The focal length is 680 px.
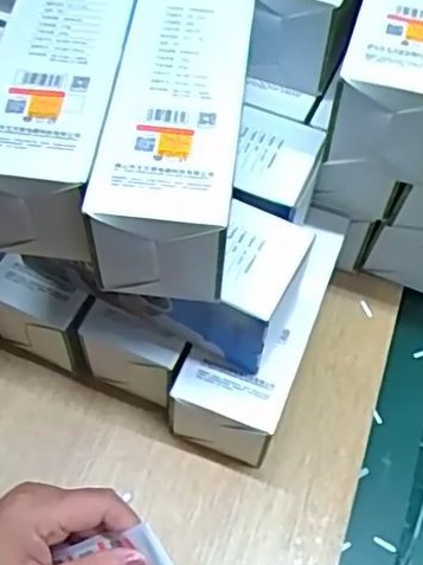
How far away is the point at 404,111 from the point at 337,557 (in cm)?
28.3

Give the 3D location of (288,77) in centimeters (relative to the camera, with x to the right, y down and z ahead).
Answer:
(5.1, -13.6, 45.7)

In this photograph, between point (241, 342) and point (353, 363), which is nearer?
point (241, 342)

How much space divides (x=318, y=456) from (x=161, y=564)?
0.14m

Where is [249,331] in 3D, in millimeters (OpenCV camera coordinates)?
(21, 28, 388)

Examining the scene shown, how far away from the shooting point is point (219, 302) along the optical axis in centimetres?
37.2

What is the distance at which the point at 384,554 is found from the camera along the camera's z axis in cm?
46.0

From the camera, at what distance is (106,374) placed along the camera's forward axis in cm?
48.6

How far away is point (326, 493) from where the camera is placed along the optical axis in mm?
463

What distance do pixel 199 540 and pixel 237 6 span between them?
332 mm

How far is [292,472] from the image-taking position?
1.553 feet

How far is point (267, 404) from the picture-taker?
42.5 centimetres

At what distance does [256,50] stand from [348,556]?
13.49 inches

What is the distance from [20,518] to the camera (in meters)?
0.37

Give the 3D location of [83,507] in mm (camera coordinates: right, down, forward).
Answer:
(-73, 128, 386)

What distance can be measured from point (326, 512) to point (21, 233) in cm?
26.9

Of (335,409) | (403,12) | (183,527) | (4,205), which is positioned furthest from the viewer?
(335,409)

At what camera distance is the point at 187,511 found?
0.45 m

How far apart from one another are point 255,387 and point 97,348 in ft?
0.35

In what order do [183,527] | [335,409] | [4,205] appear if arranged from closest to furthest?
1. [4,205]
2. [183,527]
3. [335,409]

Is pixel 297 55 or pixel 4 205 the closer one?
pixel 4 205

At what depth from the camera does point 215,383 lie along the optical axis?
0.43m
